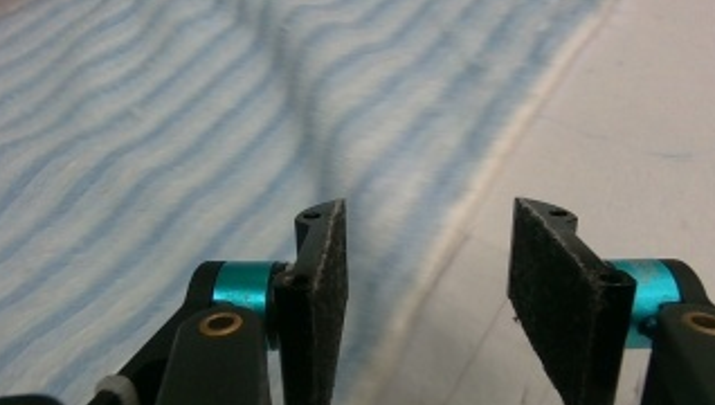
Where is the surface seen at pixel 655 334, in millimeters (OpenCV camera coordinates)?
(42, 18, 66)

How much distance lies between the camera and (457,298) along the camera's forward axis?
136 millimetres

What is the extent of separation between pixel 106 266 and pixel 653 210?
170mm

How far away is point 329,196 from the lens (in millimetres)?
162

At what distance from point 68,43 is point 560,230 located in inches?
9.37

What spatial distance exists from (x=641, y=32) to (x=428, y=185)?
12.0cm

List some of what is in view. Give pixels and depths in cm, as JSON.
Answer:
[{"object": "towel", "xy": [129, 97], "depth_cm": 20.4}]

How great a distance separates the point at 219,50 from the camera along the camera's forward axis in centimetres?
21.8

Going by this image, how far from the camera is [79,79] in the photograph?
0.705ft

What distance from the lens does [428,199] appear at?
0.158 meters

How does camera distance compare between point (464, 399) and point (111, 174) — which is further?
point (111, 174)

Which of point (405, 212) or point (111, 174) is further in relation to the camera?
point (111, 174)

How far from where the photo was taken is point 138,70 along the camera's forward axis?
21.5 centimetres

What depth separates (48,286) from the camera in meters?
0.152

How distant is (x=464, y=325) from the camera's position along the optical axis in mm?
131

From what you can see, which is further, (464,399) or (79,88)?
(79,88)

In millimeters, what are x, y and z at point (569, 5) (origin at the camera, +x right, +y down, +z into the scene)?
(94, -87, 215)
